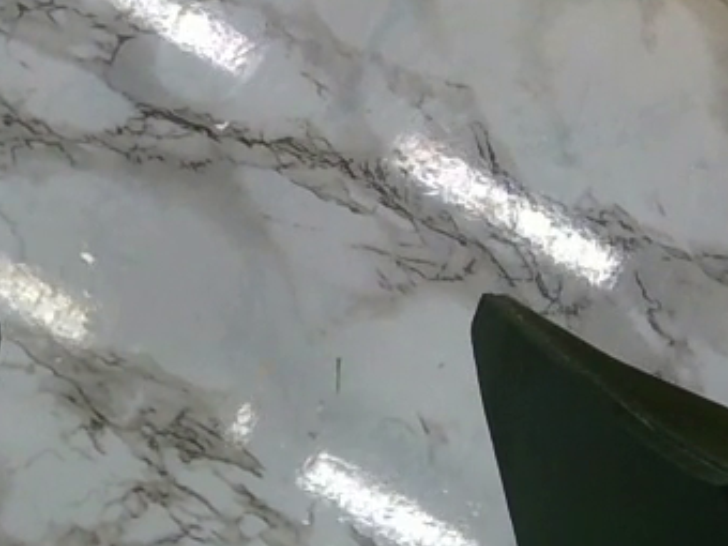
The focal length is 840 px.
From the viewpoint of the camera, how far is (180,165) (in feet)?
1.027

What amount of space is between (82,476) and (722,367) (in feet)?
0.803

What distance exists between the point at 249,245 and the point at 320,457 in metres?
0.085

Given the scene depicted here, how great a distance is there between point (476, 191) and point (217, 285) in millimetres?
103

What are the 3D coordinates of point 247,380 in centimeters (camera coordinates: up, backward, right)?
(-4.1, -32.3, -4.5)

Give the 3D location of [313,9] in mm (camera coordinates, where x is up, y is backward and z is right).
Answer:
(98, -308, -19)

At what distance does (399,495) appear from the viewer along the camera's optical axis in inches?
12.95

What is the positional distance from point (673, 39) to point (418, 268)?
4.87 inches

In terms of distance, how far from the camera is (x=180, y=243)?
0.316 meters

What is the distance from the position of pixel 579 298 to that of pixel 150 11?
19.3 cm

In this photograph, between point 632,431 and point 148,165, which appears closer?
point 632,431

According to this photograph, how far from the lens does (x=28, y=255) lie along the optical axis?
315 millimetres

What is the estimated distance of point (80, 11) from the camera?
0.305 m

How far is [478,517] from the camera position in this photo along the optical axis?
1.084ft

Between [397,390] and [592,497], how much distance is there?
222 mm

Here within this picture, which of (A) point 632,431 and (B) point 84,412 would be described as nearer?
(A) point 632,431

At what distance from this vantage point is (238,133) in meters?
0.312

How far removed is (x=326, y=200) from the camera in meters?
0.316

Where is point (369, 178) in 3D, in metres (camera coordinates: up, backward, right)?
(0.035, -0.315, 0.001)

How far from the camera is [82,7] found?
0.305 meters
